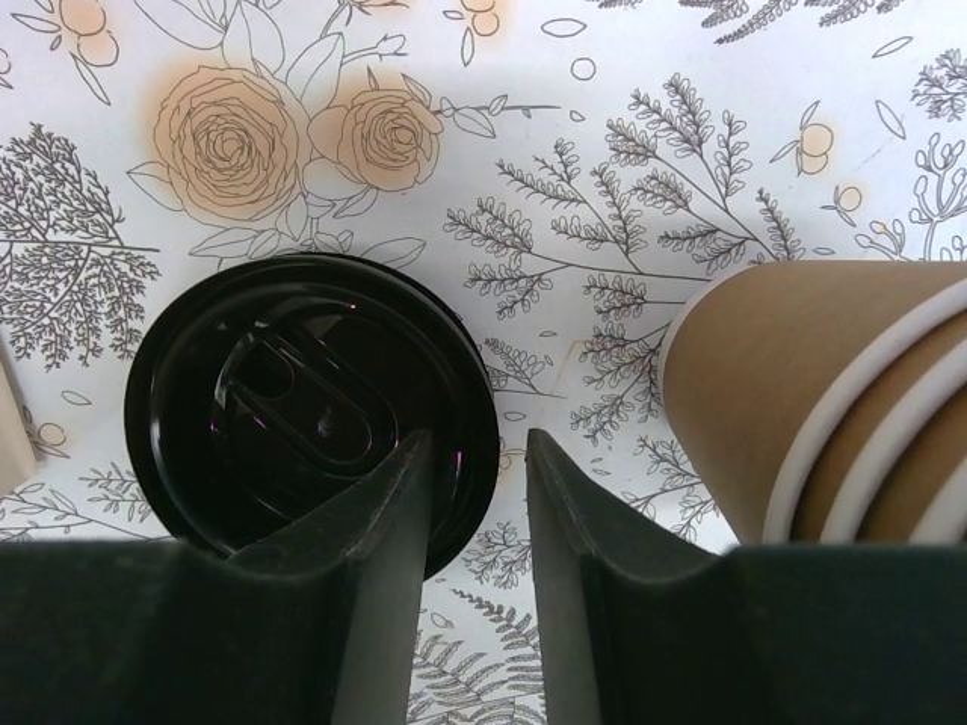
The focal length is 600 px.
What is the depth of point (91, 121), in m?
0.151
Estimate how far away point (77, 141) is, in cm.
15.2
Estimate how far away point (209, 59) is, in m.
0.149
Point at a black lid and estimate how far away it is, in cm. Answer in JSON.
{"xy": [280, 378], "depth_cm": 15.6}
